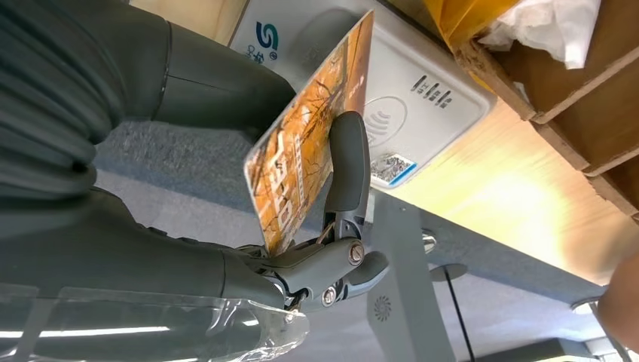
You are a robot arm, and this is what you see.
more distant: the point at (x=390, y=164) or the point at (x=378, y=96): The point at (x=390, y=164)
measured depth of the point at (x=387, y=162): 7.0 inches
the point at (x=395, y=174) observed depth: 7.3 inches
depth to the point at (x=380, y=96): 5.7 inches
